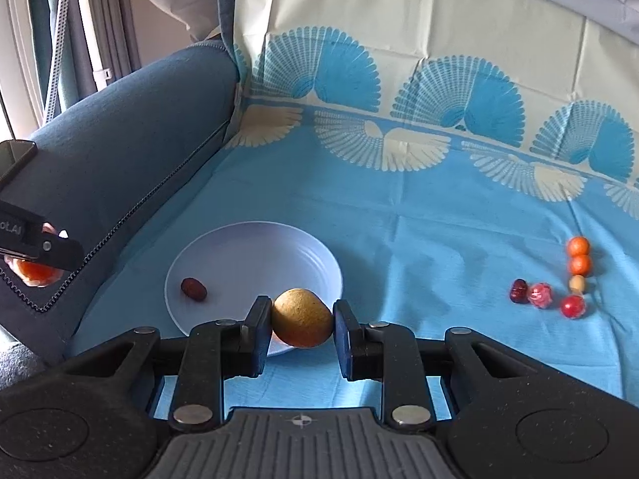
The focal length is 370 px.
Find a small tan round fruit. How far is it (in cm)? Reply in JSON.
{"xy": [302, 320], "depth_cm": 12.4}
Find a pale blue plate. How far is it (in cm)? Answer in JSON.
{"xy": [247, 260], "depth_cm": 44.2}
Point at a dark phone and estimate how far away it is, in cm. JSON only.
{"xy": [10, 155], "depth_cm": 33.9}
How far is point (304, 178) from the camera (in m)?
0.590
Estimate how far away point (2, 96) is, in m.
0.803
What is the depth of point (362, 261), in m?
0.457
